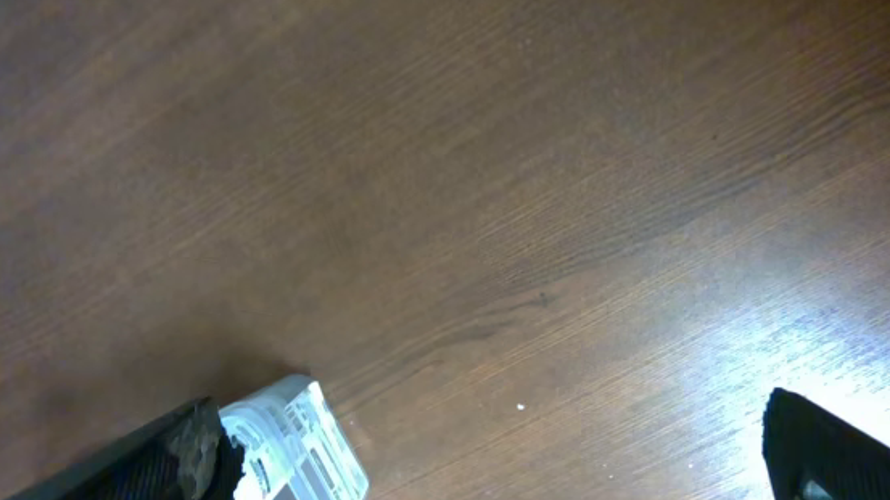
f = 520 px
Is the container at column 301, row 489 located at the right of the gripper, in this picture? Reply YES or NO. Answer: NO
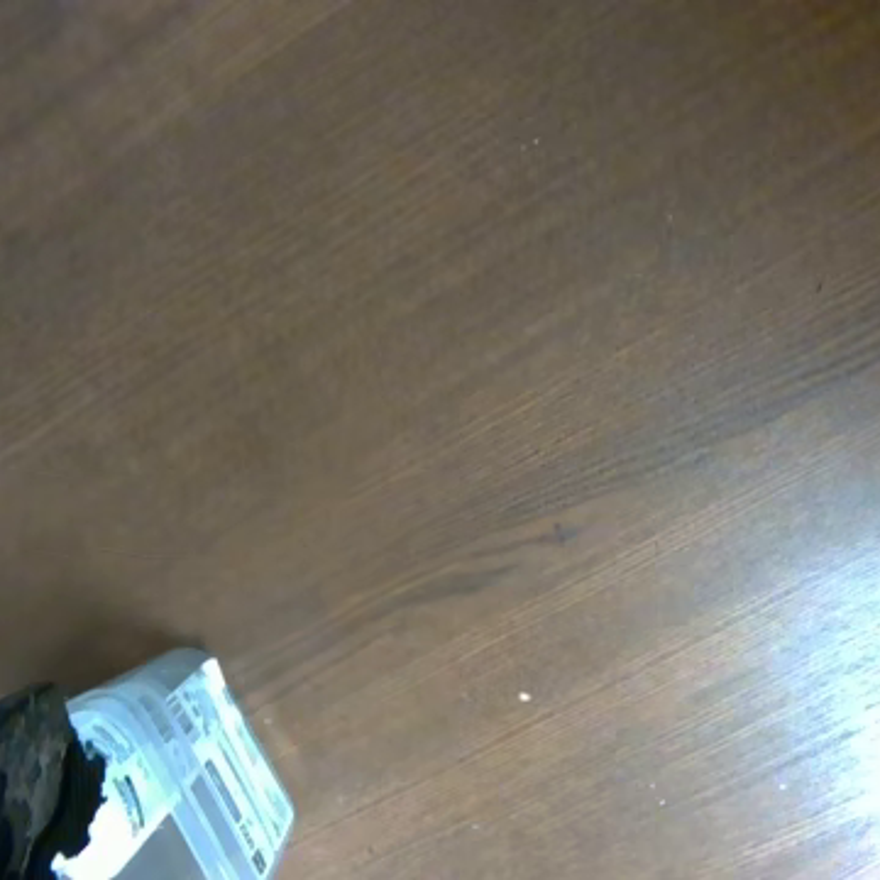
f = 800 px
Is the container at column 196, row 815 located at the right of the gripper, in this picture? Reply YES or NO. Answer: NO
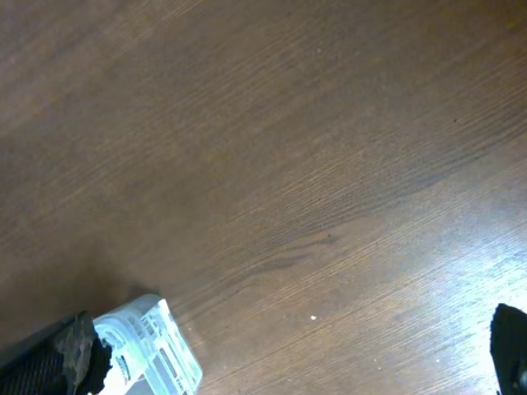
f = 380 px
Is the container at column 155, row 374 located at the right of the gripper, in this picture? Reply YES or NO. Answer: NO
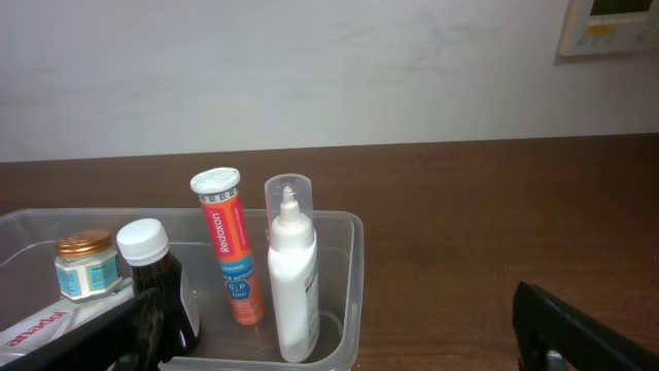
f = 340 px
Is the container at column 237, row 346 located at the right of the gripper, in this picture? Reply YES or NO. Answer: NO
